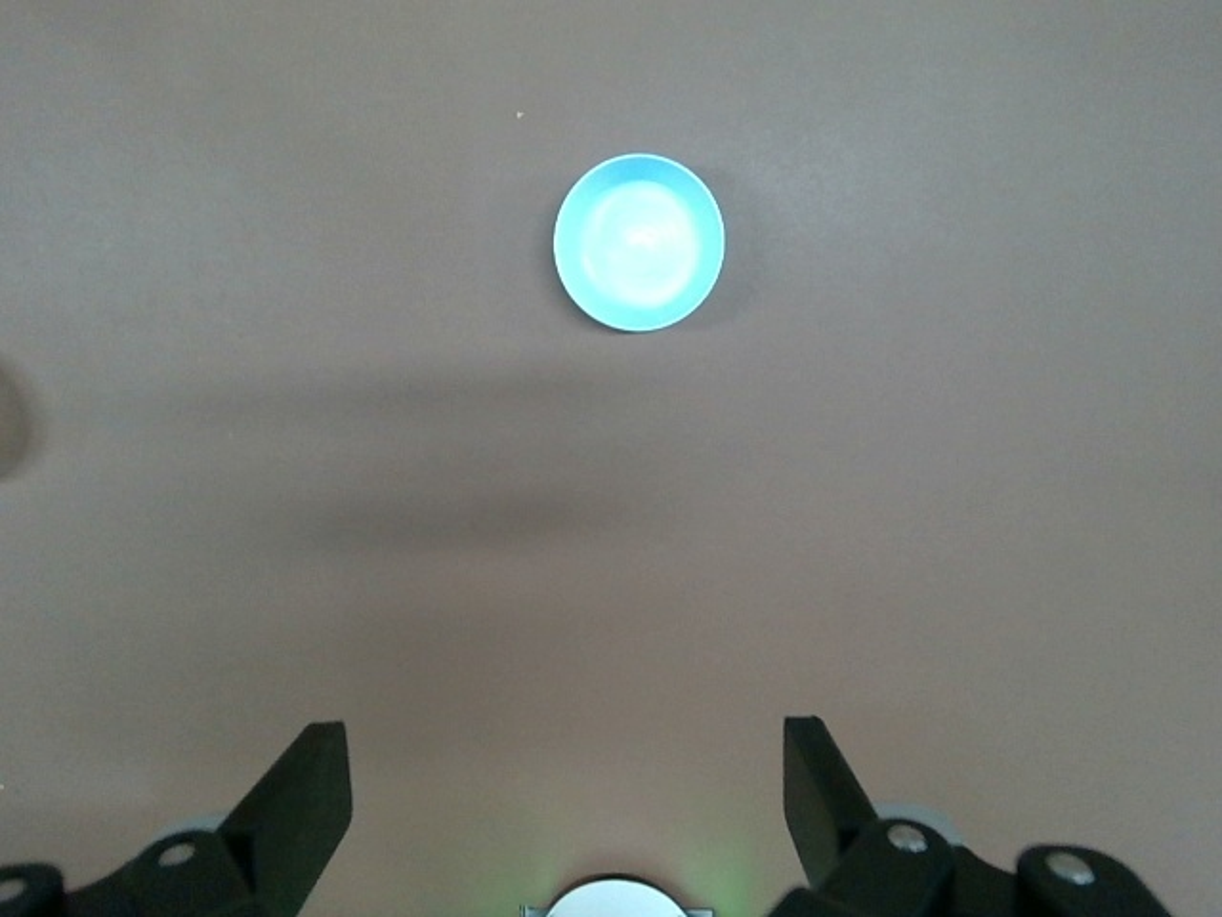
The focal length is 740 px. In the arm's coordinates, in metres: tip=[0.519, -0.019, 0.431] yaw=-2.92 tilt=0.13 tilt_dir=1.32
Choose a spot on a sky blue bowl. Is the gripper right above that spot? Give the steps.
Sky blue bowl: at (638, 224)
Where the gripper would land: (629, 408)
Offset right in the picture ≈ 0.009 m
Offset up in the picture ≈ 0.138 m
Picture right, in the arm's axes = (cos(yaw), sin(yaw)) = (cos(-2.92), sin(-2.92)) = (-0.976, -0.220)
Picture up, in the arm's axes = (-sin(yaw), cos(yaw)) = (0.220, -0.976)
Move = offset right × picture right + offset up × picture up = 0.009 × (-0.976, -0.220) + 0.138 × (0.220, -0.976) = (0.022, -0.137) m
New position = tip + move = (0.519, -0.019) + (0.022, -0.137) = (0.541, -0.156) m
Distance to move = √(0.022² + (-0.137)²) = 0.139 m
Lined up (within 0.02 m)? 0.139 ≥ 0.02, so no
